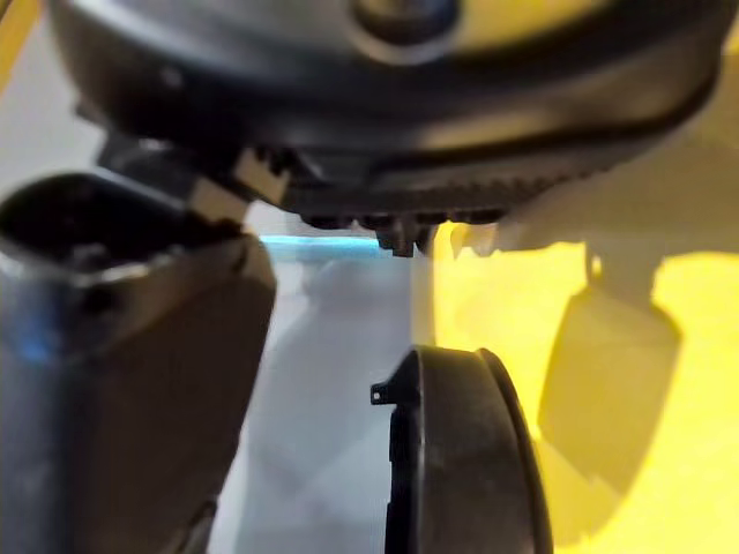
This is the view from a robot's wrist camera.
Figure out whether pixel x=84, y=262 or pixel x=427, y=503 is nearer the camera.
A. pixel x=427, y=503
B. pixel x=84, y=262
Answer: B
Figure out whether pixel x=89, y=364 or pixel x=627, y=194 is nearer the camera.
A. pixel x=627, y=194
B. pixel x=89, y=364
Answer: B
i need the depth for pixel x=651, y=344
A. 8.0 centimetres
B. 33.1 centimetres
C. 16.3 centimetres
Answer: A
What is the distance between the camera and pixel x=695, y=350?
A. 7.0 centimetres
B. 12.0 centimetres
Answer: A
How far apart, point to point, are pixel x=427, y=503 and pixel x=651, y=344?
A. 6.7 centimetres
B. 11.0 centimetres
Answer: A
